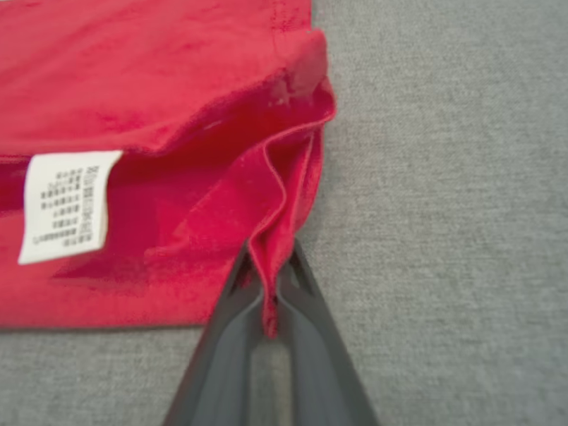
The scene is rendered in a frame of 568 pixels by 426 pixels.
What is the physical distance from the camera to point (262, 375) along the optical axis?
0.09 m

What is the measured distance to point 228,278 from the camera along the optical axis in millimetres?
83

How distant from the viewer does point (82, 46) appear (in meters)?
0.17

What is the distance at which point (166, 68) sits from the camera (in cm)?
14.8

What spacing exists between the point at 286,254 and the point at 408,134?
2.65 inches

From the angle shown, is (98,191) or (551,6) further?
(551,6)

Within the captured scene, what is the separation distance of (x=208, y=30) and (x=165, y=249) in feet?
0.36

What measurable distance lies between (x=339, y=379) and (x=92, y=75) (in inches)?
6.30

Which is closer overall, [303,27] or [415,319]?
[415,319]

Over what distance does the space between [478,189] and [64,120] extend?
151 mm

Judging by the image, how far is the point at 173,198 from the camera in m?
0.11

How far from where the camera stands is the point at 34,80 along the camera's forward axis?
0.15 metres

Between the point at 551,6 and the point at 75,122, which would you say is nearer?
the point at 75,122

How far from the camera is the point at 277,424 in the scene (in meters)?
0.08

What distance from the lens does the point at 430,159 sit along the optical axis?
118 millimetres

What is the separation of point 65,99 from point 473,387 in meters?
0.17

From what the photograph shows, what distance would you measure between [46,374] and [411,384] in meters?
0.10

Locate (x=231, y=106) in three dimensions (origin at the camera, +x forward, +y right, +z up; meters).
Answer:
(0.095, -0.014, 0.029)

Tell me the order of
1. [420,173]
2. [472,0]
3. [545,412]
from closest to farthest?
[545,412]
[420,173]
[472,0]

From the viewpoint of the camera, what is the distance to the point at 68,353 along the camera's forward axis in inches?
3.65

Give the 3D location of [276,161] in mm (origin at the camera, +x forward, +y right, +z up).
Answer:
(105, -2, 15)

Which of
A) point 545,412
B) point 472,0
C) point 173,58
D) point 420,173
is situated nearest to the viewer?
point 545,412

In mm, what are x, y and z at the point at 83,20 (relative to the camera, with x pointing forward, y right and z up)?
(181, -110, 106)
